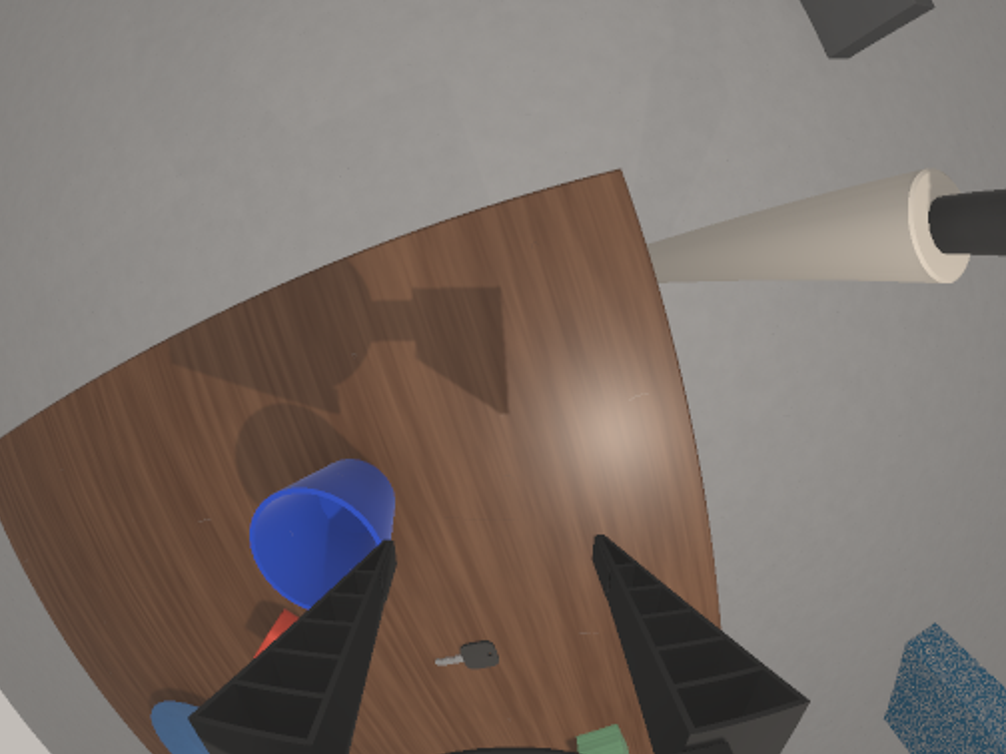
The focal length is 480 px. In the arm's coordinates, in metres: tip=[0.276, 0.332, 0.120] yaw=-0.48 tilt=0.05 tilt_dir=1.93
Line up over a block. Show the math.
Block: at (605, 745)
Spot straight below the gripper: (497, 459)
Error right in the image ≈ 0.090 m
Error up in the image ≈ -0.266 m
Image right, in the arm's axes = (cos(yaw), sin(yaw)) = (cos(-0.48), sin(-0.48)) = (0.887, -0.462)
Image up, in the arm's axes = (-sin(yaw), cos(yaw)) = (0.462, 0.887)
Move = error right × image right + error up × image up = 0.090 × (0.887, -0.462) + (-0.266) × (0.462, 0.887) = (-0.043, -0.278) m
Goal = tip + move = (0.276, 0.332) + (-0.043, -0.278) = (0.233, 0.054) m
Distance to move = √((-0.043)² + (-0.278)²) = 0.281 m
Lined up already (within 0.02 m)? 0.281 ≥ 0.02, so no
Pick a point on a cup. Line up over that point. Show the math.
Cup: at (320, 529)
Spot straight below the gripper: (497, 459)
Error right in the image ≈ -0.115 m
Error up in the image ≈ -0.043 m
Image right, in the arm's axes = (cos(yaw), sin(yaw)) = (cos(-0.48), sin(-0.48)) = (0.887, -0.462)
Image up, in the arm's axes = (-sin(yaw), cos(yaw)) = (0.462, 0.887)
Move = error right × image right + error up × image up = -0.115 × (0.887, -0.462) + (-0.043) × (0.462, 0.887) = (-0.122, 0.015) m
Goal = tip + move = (0.276, 0.332) + (-0.122, 0.015) = (0.154, 0.347) m
Distance to move = √((-0.122)² + 0.015²) = 0.123 m
Lined up already (within 0.02 m)? 0.123 ≥ 0.02, so no
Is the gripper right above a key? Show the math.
Key: at (474, 655)
Spot straight below the gripper: (497, 459)
Error right in the image ≈ -0.019 m
Error up in the image ≈ -0.160 m
Image right, in the arm's axes = (cos(yaw), sin(yaw)) = (cos(-0.48), sin(-0.48)) = (0.887, -0.462)
Image up, in the arm's axes = (-sin(yaw), cos(yaw)) = (0.462, 0.887)
Move = error right × image right + error up × image up = -0.019 × (0.887, -0.462) + (-0.160) × (0.462, 0.887) = (-0.091, -0.133) m
Goal = tip + move = (0.276, 0.332) + (-0.091, -0.133) = (0.185, 0.199) m
Distance to move = √((-0.091)² + (-0.133)²) = 0.161 m
Lined up (within 0.02 m)? 0.161 ≥ 0.02, so no
